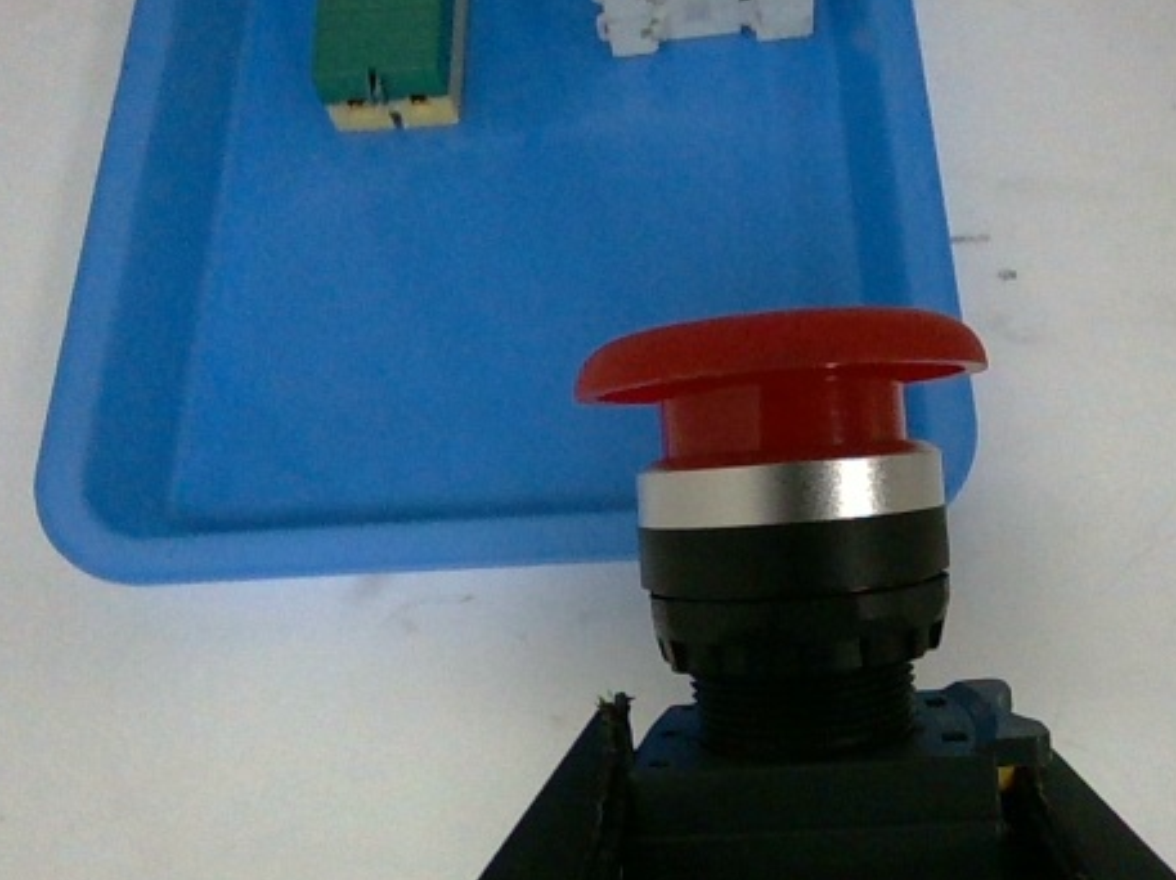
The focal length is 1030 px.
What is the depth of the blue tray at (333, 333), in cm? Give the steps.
True size ≈ 26.1 cm
Edge pixels: (91, 222), (945, 222)
Apparent size = 945 - 91 = 854 px
Distance = focal length × true size / apparent size = 1030 × 26.1 / 854 = 31.5 cm
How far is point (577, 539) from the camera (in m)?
0.28
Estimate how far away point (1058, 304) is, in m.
0.33
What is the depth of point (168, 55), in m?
0.34
